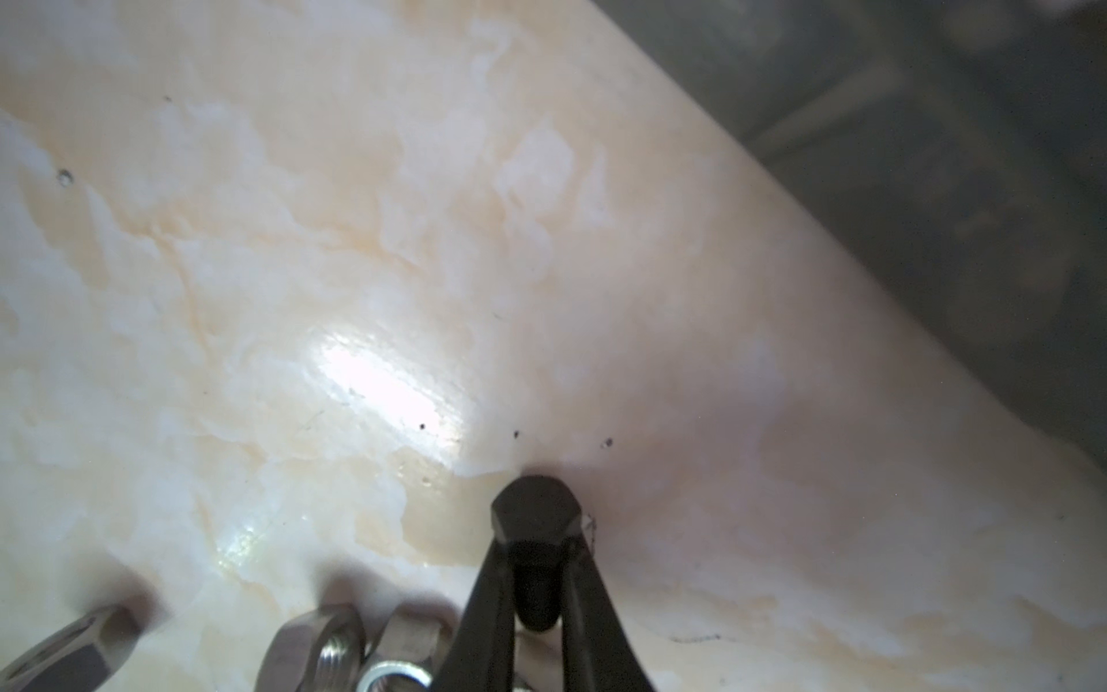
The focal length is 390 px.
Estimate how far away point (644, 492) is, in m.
0.094
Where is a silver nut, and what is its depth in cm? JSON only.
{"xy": [313, 657], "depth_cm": 9.1}
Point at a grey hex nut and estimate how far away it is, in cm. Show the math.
Position in the image: (536, 508)
Edges: (492, 521), (580, 521)
Size in pixels = 580 − 492 = 88 px
True size ≈ 2.0 cm
Depth = focal length × true size ÷ size in pixels = 390 × 2.0 ÷ 88 = 8.9 cm
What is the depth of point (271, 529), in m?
0.104
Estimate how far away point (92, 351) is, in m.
0.098
